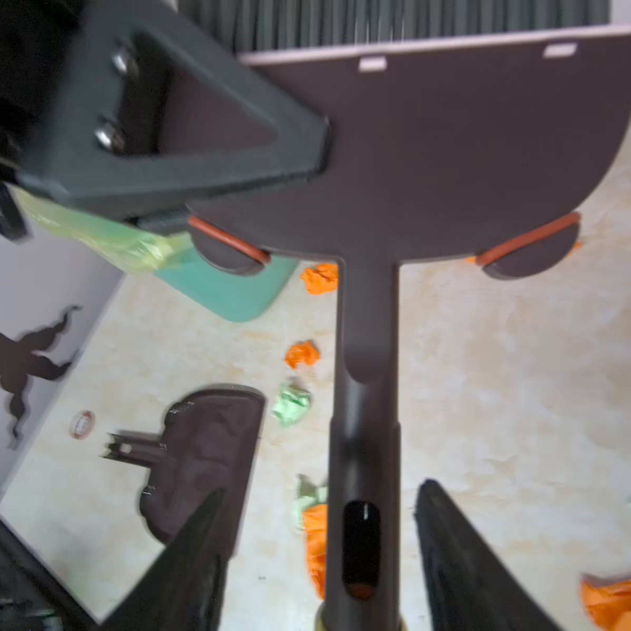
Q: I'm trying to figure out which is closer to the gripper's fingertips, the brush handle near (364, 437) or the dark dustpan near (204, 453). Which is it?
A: brush handle
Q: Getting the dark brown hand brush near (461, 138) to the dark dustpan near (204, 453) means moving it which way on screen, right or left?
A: left
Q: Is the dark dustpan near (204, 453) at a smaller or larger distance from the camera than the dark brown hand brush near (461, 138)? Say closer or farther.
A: farther
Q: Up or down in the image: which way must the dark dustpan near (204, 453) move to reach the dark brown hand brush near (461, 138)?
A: up
